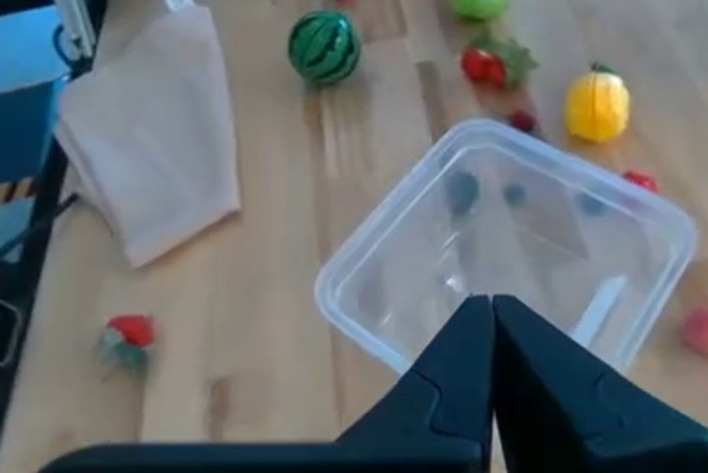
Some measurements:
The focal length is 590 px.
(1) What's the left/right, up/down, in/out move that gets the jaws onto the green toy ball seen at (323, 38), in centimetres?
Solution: left 10.5 centimeters, up 2.5 centimeters, forward 41.9 centimeters
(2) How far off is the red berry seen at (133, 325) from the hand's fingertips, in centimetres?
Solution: roughly 35.7 centimeters
